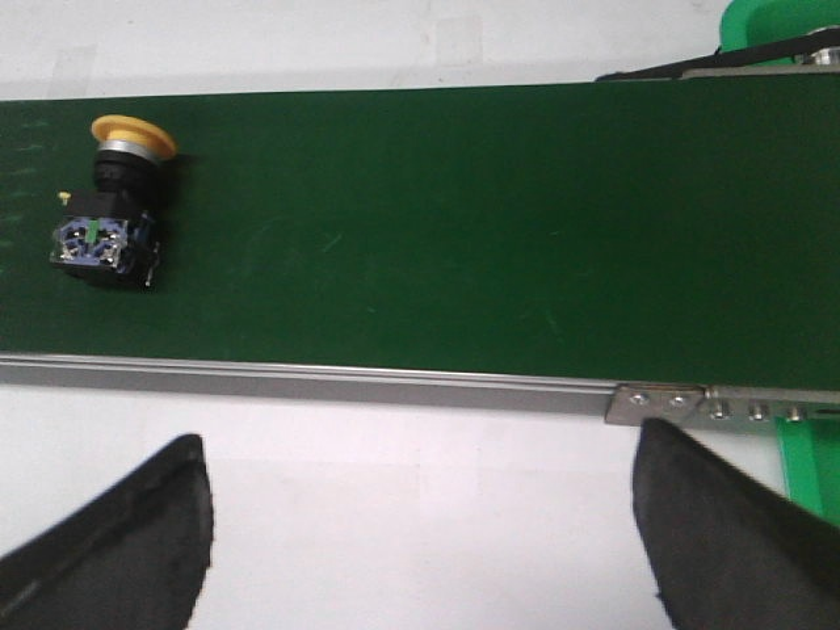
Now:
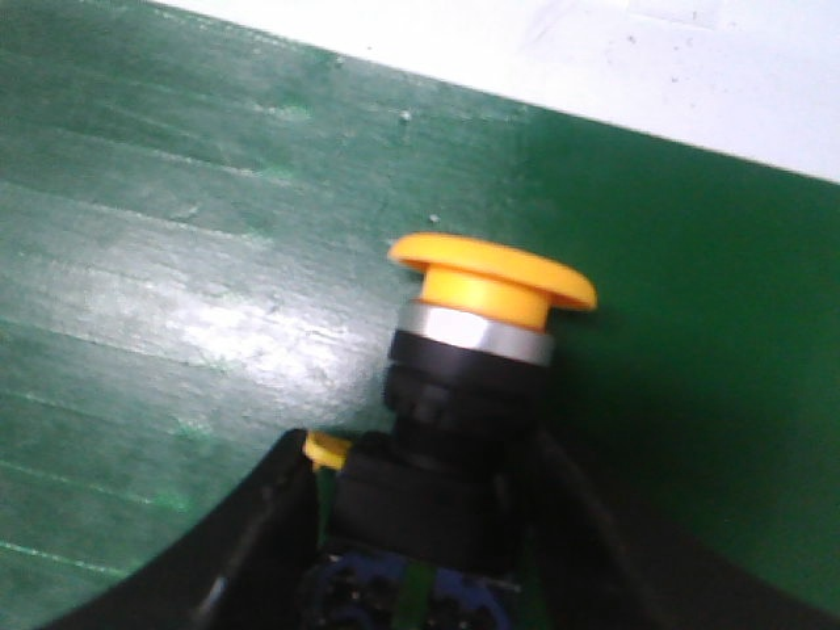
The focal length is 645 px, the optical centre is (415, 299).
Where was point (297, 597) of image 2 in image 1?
on the gripper
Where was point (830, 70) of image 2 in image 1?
[547, 65]
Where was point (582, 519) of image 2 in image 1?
on the gripper
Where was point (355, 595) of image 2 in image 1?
on the gripper
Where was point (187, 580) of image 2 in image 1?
on the gripper
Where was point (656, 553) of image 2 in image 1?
on the gripper
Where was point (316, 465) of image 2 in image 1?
on the gripper
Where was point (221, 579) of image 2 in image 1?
on the gripper
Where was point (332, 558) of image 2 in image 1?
on the gripper
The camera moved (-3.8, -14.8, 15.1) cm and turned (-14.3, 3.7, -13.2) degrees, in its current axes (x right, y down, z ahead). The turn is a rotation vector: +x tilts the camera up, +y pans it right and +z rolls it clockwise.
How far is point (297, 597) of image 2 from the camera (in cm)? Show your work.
In image 1: it moves with the camera, so can't triangulate
Depth by eye ~ 6.6 cm
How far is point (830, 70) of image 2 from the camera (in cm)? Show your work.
In image 1: (547, 65)
Lens distortion: small
Corrected for the turn = (547, 65) rotated by (14.3, -3.7, 13.2) degrees = (593, -95)
Shift in x = 593 - 830 = -237 px
Pixels from centre = 593 - 415 = 178 px
Depth = (focal length * move right - pixels from centre * move ahead) / shift = (645 * (-3.8) - 178 * 15.1) / (-237) = (-2451 - 2687.8) / (-237) = -5138.8 / (-237) = 21.7 cm
